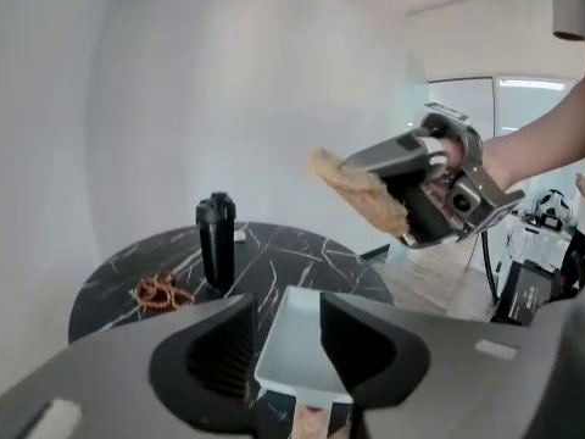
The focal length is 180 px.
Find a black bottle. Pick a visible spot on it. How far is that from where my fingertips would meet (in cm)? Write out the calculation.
Where the fingertips would meet: at (299, 289), depth ≈ 11.0 cm
Black bottle: at (215, 239), depth ≈ 36.9 cm
Forward = object depth − fingertip depth = 36.9 − 11.0 = 25.9 cm
Right of the fingertips ≈ -15.9 cm
Down from the fingertips ≈ 2.0 cm
Total distance = √(forward² + right² + down²) = √(25.9² + (-15.9)² + 2.0²) = 30.5 cm
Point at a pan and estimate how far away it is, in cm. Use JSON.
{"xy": [295, 353], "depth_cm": 24.5}
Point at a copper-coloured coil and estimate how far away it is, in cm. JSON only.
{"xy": [161, 290], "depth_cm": 34.4}
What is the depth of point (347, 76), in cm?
120.6
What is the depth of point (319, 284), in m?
0.434
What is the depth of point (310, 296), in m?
0.347
